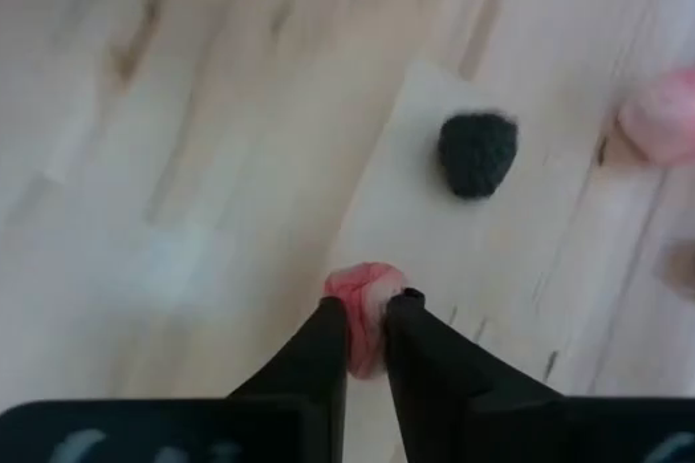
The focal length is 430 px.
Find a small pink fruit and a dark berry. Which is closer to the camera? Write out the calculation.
Small pink fruit: at (362, 291), depth ~ 10.8 cm
Dark berry: at (478, 153), depth ~ 13.0 cm
Comparison: 10.8 < 13.0
Answer: small pink fruit
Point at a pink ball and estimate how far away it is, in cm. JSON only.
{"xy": [678, 114], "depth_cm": 13.6}
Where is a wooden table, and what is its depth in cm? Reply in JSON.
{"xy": [94, 154], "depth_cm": 13.2}
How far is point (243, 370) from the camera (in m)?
0.13
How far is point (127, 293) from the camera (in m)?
0.13
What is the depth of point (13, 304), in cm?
12.6
